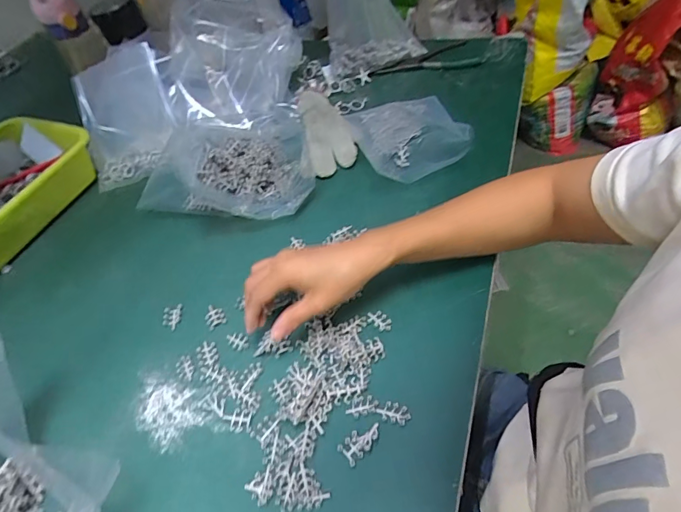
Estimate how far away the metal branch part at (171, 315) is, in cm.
45.1
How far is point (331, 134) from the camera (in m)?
0.589
